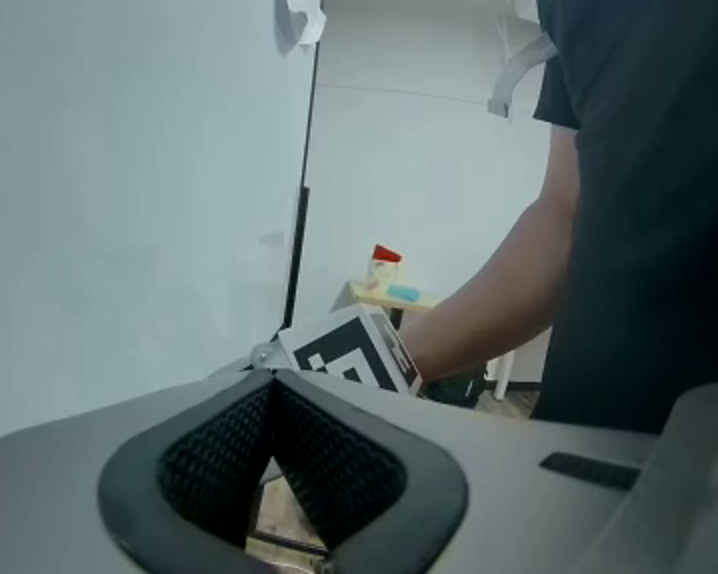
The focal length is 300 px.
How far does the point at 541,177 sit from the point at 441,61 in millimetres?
1116

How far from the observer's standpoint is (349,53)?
1821 mm

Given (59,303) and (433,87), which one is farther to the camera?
(433,87)

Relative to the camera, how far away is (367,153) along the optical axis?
6.510ft

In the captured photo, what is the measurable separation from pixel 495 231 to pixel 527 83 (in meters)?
1.163

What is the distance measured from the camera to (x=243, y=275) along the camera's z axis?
1.182ft

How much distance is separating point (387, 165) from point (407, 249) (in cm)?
59.5

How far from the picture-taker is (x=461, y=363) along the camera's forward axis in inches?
11.79

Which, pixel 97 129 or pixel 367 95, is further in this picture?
pixel 367 95

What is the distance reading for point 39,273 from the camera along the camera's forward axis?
0.271 feet

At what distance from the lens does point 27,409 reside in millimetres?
86

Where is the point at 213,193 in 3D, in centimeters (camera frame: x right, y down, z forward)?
(-12.3, -7.9, 22.9)

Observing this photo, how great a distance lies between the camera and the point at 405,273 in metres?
2.175

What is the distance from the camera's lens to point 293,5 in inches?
11.02

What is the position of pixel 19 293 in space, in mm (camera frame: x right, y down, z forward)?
(-132, 11, 74)

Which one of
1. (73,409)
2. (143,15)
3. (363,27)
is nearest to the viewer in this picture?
(143,15)

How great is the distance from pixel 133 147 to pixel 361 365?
7.18 inches

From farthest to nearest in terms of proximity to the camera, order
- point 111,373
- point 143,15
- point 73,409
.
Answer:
1. point 111,373
2. point 73,409
3. point 143,15

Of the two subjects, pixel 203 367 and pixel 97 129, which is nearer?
pixel 97 129

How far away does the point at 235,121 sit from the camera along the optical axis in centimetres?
23.6

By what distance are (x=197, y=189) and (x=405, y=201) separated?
6.528 ft

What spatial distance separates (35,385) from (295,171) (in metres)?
0.535

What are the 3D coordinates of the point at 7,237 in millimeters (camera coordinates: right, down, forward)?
(-127, -11, 63)
